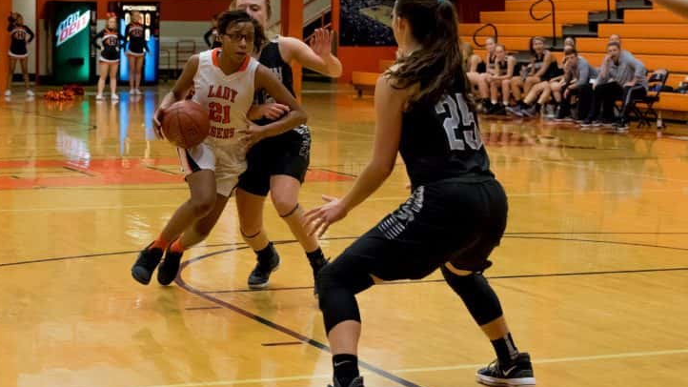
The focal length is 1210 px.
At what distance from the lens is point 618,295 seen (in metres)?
6.84

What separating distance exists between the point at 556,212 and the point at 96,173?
4893 millimetres

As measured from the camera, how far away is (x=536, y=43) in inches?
829

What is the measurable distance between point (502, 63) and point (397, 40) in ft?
58.7

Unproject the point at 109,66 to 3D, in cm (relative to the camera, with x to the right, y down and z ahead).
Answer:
(-492, -266, 2530)

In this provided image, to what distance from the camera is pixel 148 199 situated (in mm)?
10457

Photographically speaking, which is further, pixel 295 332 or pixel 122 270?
pixel 122 270

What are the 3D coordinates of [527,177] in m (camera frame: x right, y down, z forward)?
(1.90, -0.16, 12.48)

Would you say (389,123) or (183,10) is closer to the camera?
(389,123)

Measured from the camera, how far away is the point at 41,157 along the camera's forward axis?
13.7 meters

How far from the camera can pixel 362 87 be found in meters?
28.8

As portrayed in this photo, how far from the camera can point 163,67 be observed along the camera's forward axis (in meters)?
34.5

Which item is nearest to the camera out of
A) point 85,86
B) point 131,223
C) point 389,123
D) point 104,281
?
point 389,123

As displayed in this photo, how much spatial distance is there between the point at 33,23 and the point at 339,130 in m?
14.2

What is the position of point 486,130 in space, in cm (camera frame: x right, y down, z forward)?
(219, -97, 1852)

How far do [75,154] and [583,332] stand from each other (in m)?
9.29

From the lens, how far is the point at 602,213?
9972mm

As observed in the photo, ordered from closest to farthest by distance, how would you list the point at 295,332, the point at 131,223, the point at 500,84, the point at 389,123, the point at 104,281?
1. the point at 389,123
2. the point at 295,332
3. the point at 104,281
4. the point at 131,223
5. the point at 500,84

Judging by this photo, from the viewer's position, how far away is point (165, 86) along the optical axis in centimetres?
3124

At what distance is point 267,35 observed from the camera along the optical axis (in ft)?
22.1

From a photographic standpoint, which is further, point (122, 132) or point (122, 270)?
point (122, 132)

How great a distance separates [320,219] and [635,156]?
11.0m

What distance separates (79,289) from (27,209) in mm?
3228
